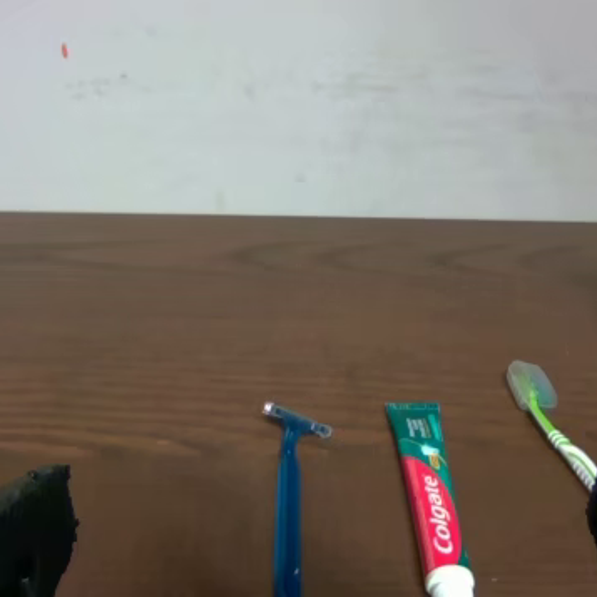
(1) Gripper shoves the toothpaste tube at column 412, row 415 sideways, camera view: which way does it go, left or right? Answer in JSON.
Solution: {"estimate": "right"}
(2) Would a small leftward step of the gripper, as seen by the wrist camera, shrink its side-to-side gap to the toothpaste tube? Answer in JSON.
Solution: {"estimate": "no"}
